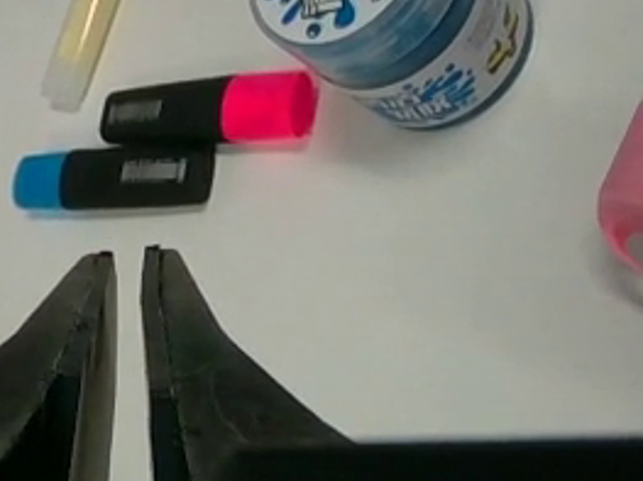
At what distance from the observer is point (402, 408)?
0.31m

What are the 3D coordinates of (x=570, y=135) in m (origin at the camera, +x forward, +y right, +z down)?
(0.305, 0.074, -0.032)

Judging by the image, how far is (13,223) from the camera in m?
0.44

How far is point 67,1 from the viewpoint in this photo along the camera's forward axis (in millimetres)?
460

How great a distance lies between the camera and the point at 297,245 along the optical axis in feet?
1.15

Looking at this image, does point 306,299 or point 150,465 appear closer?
point 150,465

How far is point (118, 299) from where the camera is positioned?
11.9cm

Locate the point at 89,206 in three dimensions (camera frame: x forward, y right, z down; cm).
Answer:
(39.9, -9.8, -1.4)

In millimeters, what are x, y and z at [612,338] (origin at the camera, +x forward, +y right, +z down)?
(285, 79, 26)

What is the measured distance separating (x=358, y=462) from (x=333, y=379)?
0.30 m

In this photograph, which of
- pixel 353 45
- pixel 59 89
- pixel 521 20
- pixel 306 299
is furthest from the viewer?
pixel 59 89

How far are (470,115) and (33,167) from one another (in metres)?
0.20

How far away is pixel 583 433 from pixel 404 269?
7.4cm

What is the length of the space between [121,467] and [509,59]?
0.859 ft

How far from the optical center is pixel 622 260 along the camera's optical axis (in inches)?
11.36

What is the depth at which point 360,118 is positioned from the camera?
0.35m

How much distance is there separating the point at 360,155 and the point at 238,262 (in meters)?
0.06

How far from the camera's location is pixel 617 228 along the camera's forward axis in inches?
10.22

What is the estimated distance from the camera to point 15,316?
42.3cm

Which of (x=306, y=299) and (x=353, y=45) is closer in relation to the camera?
(x=353, y=45)

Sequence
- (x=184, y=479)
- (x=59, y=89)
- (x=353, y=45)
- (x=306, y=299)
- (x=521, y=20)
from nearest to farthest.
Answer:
(x=184, y=479) < (x=353, y=45) < (x=521, y=20) < (x=306, y=299) < (x=59, y=89)

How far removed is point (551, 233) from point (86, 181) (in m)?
0.19
